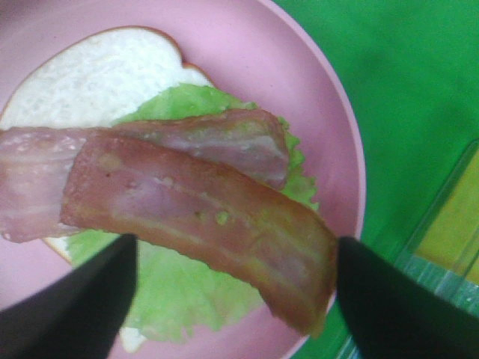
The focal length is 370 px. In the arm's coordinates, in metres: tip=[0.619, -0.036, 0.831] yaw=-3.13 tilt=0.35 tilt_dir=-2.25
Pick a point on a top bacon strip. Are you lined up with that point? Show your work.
Top bacon strip: at (203, 217)
Where the gripper would land: (240, 262)
Error right in the picture ≈ -0.011 m
Error up in the picture ≈ 0.014 m
Picture right, in the arm's axes = (cos(yaw), sin(yaw)) = (cos(-3.13), sin(-3.13)) = (-1.000, -0.012)
Picture up, in the arm's axes = (-sin(yaw), cos(yaw)) = (0.012, -1.000)
Move = error right × picture right + error up × picture up = -0.011 × (-1.000, -0.012) + 0.014 × (0.012, -1.000) = (0.011, -0.014) m
Target = tip + move = (0.619, -0.036) + (0.011, -0.014) = (0.630, -0.050) m
Distance to move = √(0.011² + (-0.014)²) = 0.018 m
Lined up (within 0.02 m)? 0.018 < 0.02, so yes
